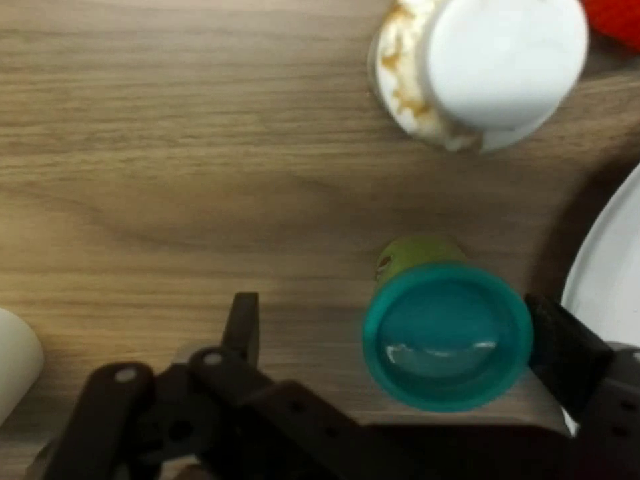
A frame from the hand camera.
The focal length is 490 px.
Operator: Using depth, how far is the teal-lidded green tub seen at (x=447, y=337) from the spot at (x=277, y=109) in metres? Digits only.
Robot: 0.101
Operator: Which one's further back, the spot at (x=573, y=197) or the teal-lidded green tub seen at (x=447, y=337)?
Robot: spot at (x=573, y=197)
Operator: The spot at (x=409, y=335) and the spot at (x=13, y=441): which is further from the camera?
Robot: spot at (x=13, y=441)
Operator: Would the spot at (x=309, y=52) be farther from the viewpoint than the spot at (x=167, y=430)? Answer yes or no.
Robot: yes
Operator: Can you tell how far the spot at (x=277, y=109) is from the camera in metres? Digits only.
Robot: 0.183
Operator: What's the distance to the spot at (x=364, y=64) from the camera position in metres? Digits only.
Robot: 0.176
